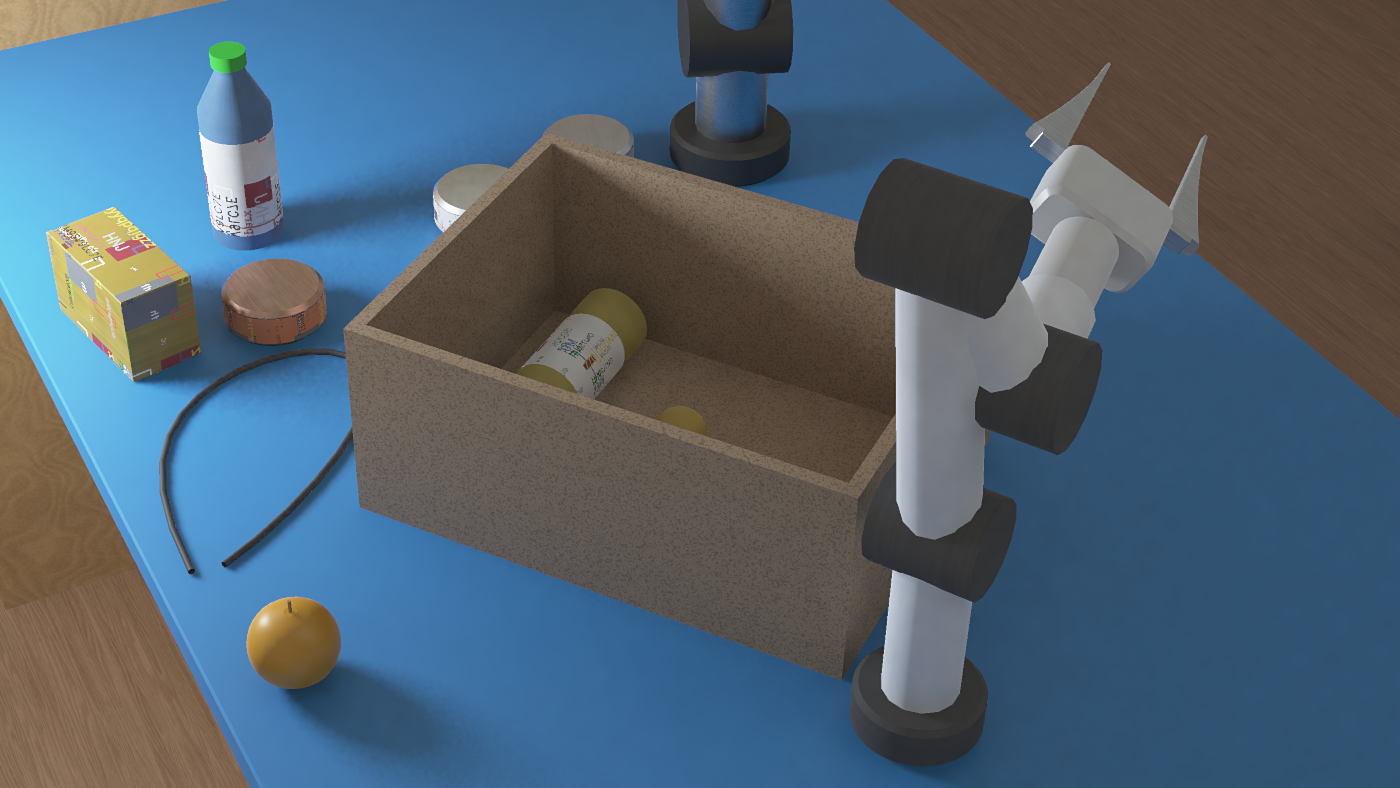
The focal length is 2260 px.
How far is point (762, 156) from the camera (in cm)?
207.3
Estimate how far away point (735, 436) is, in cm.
179.9
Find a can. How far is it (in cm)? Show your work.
Location: (274, 302)
Edges: (223, 307), (325, 297)
Size in the image = √((325 - 223)² + (307 - 297)²) = 102 px
Real size ≈ 8.3 cm
Distance = focal length · real size / size in the image = 2260 · 8.3 / 102 = 183.9 cm
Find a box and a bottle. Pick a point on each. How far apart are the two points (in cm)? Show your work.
Box: at (124, 293), depth ≈ 179.9 cm
Bottle: at (239, 154), depth ≈ 192.8 cm
Offset across the image ≈ 14.0 cm
Depth offset = 192.8 - 179.9 = 12.9 cm
Straight-line distance = √(offset across the image² + depth offset²) = √(14.0² + 12.9²) = 19.0 cm
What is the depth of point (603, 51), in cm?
227.7
